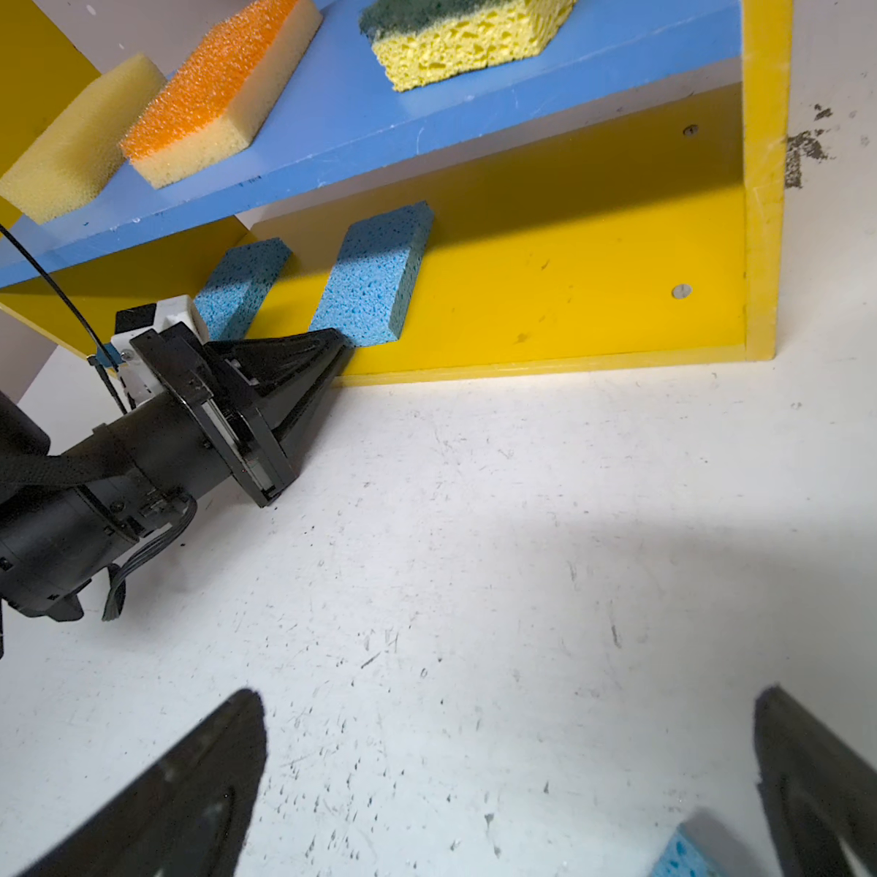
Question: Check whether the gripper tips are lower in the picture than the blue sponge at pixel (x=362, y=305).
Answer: yes

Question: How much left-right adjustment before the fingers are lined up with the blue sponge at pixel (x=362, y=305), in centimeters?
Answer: left 10.4 cm

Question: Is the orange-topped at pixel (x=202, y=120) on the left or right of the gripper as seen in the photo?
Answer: left

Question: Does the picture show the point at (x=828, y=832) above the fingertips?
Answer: no

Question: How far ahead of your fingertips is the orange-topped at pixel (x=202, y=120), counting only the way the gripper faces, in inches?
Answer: 7.6 in

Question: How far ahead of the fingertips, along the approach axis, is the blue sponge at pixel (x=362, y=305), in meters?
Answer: 0.280 m

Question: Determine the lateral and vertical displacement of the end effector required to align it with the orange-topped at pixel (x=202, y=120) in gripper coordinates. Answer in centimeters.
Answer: left 14.0 cm, up 10.6 cm

